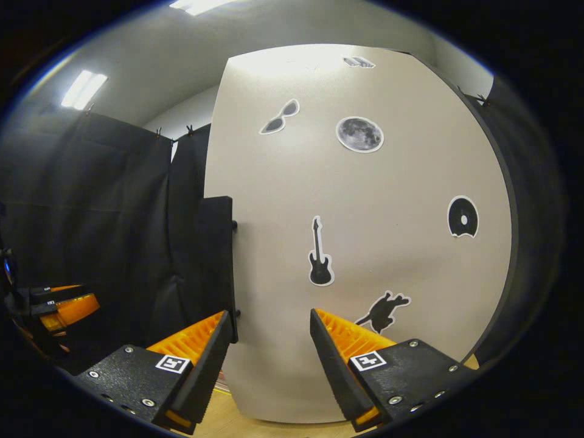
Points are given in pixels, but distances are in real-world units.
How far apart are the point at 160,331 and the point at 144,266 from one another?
19.08 inches

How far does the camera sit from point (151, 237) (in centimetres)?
87.0

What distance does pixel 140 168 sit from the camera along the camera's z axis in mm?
904

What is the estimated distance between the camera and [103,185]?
76.2cm

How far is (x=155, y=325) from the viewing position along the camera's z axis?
80.3cm

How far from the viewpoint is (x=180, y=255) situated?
89.7cm

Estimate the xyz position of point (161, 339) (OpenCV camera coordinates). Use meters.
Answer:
(-0.762, 0.834, 0.768)

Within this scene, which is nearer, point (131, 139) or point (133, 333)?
point (133, 333)

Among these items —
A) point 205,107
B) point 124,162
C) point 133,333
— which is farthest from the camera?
point 205,107

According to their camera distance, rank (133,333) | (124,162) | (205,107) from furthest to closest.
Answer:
(205,107)
(124,162)
(133,333)

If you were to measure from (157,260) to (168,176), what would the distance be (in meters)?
0.549

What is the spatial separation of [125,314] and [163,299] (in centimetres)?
28.7

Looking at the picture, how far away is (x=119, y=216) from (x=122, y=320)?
0.718 m

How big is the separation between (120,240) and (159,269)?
13.36 inches

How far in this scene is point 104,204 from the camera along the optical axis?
78.8cm

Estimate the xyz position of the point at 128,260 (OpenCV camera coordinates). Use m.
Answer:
(-0.967, 0.281, 0.836)

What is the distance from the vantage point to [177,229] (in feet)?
2.870

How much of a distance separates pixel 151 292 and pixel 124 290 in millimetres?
188

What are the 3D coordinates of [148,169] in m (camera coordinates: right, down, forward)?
(-0.852, -0.352, 0.907)

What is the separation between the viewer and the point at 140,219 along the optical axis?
877mm

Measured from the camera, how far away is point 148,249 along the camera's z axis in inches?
34.19

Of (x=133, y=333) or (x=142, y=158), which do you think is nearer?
(x=133, y=333)
